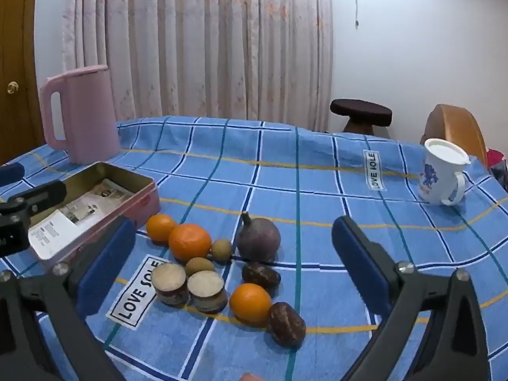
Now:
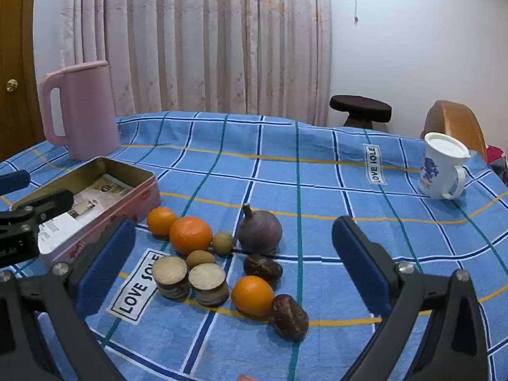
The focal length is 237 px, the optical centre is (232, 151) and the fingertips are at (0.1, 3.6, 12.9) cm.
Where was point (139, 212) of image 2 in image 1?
[139, 219]
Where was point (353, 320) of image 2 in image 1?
[351, 327]
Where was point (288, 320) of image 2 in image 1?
[285, 328]
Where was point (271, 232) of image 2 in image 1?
[270, 240]
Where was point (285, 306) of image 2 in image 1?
[282, 314]
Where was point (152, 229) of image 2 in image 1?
[151, 235]
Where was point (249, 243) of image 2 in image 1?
[247, 250]
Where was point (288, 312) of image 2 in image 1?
[286, 320]
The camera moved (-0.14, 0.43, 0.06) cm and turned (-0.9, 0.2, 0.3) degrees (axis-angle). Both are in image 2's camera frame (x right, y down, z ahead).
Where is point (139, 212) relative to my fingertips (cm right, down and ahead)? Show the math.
Match in image 1: (139, 219)
Lens distortion: small
With the camera's turn undone = (139, 219) rotated by (0.9, -0.2, -0.3) degrees = (139, 216)
Disparity in y = 216 - 212 = 4 px, too small to triangulate
Depth: about 29.0 cm
Right of the camera: about -12.3 cm
Down from the camera: about 8.2 cm
Offset = (right, down, depth) - fingertips = (-12.3, 8.2, 29.0) - (0.1, 3.6, 12.9) = (-12.4, 4.6, 16.1) cm
Between the fingers? no
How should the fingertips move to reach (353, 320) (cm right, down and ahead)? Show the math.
Match in image 1: (351, 327)
Lens distortion: too large to triangulate
Depth: about 15.1 cm
Right of the camera: about 11.0 cm
Down from the camera: about 15.2 cm
Offset = (right, down, depth) - fingertips = (11.0, 15.2, 15.1) - (0.1, 3.6, 12.9) = (10.9, 11.6, 2.2) cm
Between the fingers? no
